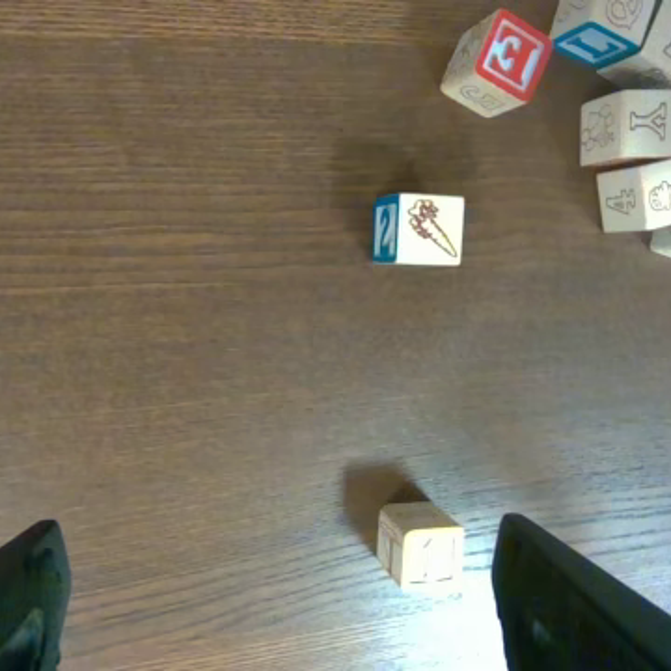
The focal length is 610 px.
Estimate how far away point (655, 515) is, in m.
0.35
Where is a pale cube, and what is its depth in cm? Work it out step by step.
Pixel: (418, 217)
Edges: (376, 228), (461, 231)
Size in the image = √((461 - 376)² + (231 - 228)²) = 85 px
Real size ≈ 3.7 cm
Depth = focal length · real size / size in the image = 610 · 3.7 / 85 = 26.6 cm
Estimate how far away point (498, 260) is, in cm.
30.4
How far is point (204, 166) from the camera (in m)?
0.27
